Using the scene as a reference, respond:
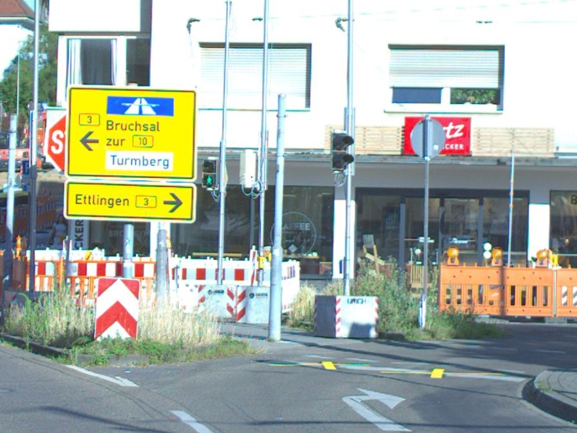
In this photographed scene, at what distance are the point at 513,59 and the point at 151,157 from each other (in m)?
21.1

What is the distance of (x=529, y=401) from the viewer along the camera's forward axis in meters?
21.8

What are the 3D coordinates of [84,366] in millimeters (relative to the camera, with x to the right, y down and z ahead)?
(-2331, 1701, 25488)

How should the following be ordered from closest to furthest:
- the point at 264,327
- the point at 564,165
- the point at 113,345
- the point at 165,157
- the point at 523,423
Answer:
the point at 523,423, the point at 113,345, the point at 165,157, the point at 264,327, the point at 564,165

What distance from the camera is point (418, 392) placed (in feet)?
73.4

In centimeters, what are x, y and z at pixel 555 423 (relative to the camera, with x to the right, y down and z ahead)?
(231, 179, 1953)

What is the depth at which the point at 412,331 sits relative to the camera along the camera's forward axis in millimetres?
32971

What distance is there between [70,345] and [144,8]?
80.3 ft

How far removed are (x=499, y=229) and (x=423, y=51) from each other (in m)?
4.21

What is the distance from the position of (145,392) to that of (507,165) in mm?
26639

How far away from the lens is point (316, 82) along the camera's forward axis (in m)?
49.5

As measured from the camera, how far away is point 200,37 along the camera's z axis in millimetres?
49765

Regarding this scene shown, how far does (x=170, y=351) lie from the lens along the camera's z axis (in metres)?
26.4

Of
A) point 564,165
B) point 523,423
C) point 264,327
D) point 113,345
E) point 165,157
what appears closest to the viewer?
point 523,423

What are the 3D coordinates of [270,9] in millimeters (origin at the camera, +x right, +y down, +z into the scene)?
(-408, -4528, 49515)

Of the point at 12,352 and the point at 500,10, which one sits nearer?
the point at 12,352

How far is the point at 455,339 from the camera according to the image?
108 ft

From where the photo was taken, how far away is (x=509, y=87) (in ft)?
160

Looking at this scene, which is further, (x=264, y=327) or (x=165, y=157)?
(x=264, y=327)

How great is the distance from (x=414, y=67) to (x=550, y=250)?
4955mm

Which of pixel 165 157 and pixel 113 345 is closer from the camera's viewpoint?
pixel 113 345

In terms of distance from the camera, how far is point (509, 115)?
4864cm

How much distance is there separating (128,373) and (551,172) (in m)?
25.2
